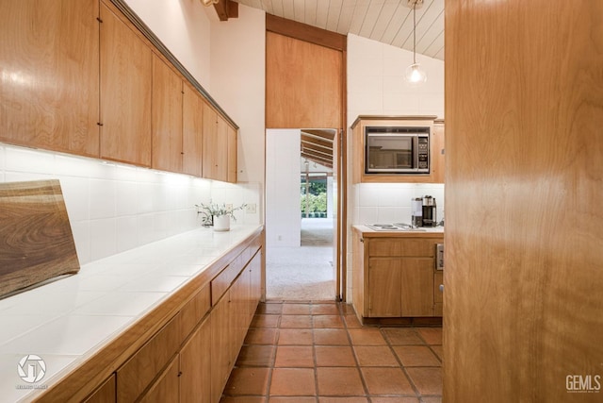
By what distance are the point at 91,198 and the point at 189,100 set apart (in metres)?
0.96

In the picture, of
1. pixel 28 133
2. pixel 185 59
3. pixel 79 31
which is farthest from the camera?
pixel 185 59

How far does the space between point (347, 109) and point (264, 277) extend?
7.33 feet

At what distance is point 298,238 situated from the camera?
710 cm

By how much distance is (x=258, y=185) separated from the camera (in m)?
3.53

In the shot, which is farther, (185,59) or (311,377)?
(185,59)

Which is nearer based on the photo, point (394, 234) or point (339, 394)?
point (339, 394)

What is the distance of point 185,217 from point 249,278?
33.5 inches

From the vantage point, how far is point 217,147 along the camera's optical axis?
274 cm

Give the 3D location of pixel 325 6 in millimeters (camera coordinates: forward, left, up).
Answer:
(3039, -246, 1998)

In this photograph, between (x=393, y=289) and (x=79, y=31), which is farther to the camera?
(x=393, y=289)

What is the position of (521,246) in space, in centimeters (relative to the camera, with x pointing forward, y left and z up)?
(70, -52, -11)

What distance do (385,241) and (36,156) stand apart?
2.59 meters

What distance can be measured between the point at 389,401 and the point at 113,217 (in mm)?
2020

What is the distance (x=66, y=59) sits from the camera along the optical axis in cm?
104

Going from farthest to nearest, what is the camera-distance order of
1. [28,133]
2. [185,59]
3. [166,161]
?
[185,59]
[166,161]
[28,133]

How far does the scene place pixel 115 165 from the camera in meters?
1.77

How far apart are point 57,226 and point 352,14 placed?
3.15 meters

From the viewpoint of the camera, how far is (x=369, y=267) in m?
2.89

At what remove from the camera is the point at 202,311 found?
139 cm

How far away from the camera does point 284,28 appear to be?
3500 millimetres

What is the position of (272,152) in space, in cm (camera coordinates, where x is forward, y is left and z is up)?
(716, 69, 118)

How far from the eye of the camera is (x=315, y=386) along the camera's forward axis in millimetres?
1971
